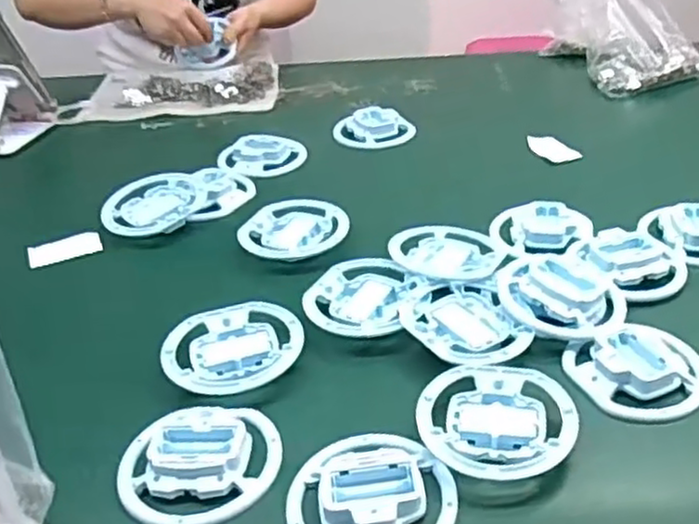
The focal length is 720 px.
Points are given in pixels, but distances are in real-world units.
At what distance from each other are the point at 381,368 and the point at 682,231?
13.74 inches

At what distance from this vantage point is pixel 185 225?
2.570 ft

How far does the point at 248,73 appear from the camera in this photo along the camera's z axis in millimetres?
1164

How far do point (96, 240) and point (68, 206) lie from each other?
32.9cm

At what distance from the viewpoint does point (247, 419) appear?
52.2cm

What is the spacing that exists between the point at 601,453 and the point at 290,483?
0.698ft

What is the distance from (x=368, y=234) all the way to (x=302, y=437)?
32.0 centimetres

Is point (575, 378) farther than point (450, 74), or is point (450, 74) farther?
point (450, 74)

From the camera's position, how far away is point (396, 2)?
219.8 centimetres

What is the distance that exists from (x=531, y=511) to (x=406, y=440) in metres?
0.094

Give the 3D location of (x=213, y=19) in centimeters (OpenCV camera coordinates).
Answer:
(-23.6, -42.6, 129.6)

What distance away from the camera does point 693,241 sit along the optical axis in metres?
0.678

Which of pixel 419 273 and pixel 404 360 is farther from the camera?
pixel 419 273

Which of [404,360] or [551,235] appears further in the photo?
[551,235]

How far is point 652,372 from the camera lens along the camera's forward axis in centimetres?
52.0

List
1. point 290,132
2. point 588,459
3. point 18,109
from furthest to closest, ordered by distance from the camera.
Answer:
point 18,109 > point 290,132 > point 588,459

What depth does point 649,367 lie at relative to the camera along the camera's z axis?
52.3 cm

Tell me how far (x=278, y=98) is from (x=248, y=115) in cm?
7.0

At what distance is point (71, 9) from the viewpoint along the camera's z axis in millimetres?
1208

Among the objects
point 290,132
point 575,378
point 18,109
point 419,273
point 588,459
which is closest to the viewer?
point 588,459

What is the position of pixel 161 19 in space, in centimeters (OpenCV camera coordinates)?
(-29.6, -38.3, 117.4)

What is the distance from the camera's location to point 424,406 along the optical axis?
49.7 centimetres

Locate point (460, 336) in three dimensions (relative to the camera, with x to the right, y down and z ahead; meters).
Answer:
(0.090, 0.060, 0.573)
